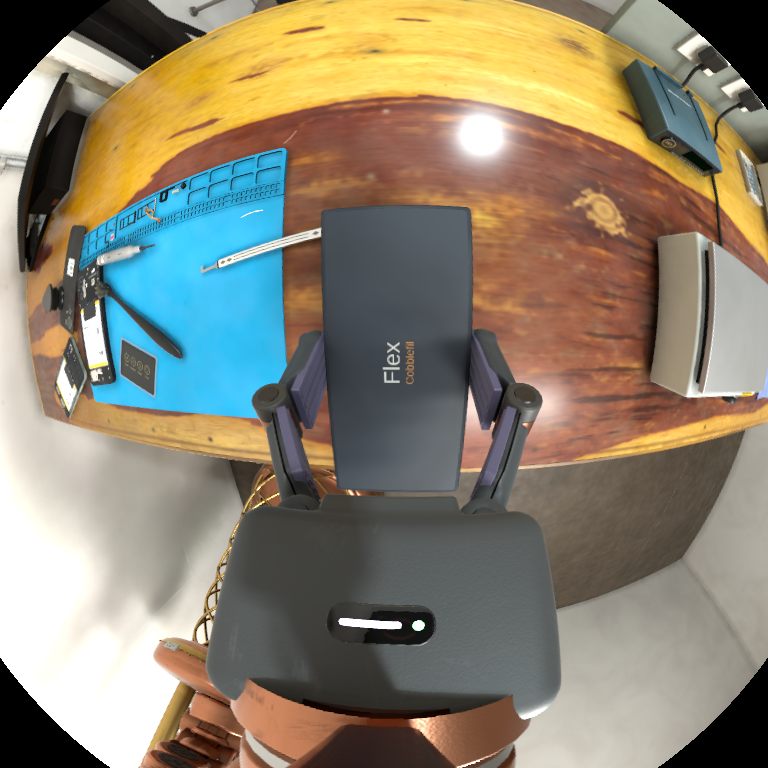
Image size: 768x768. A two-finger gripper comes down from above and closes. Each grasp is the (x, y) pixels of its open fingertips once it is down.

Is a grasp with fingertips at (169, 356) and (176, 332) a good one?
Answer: No

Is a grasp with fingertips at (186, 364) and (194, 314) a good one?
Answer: No

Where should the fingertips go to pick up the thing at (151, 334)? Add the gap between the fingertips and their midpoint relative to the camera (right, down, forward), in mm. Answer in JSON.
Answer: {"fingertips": [[135, 327], [141, 302]], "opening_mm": 31, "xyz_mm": [-272, -76, 225]}

